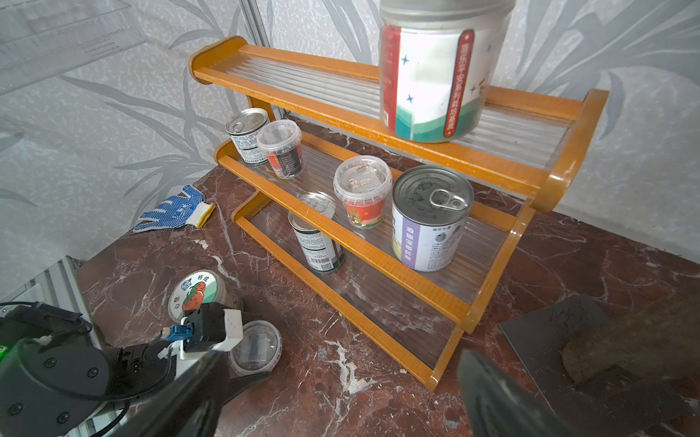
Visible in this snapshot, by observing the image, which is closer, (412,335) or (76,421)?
(76,421)

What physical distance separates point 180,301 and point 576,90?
0.693m

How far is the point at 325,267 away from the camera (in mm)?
440

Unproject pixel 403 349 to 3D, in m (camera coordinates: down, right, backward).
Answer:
(0.175, 0.089, -0.355)

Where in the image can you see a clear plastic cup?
[255, 346]

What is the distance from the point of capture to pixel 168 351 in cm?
27.6

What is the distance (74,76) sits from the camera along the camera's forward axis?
51.6 centimetres

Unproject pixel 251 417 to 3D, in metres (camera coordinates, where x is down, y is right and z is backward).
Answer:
(0.266, -0.132, -0.356)

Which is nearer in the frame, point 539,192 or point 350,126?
point 539,192

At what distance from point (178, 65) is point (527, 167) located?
802mm

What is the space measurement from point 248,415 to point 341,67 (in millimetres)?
466

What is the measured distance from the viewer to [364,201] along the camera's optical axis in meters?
0.276

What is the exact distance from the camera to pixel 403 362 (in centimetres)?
34.3

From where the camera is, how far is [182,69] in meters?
0.648

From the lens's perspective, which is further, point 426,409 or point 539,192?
point 426,409

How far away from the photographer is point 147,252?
0.582 meters

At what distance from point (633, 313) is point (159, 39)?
95.3cm

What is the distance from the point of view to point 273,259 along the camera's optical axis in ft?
1.679
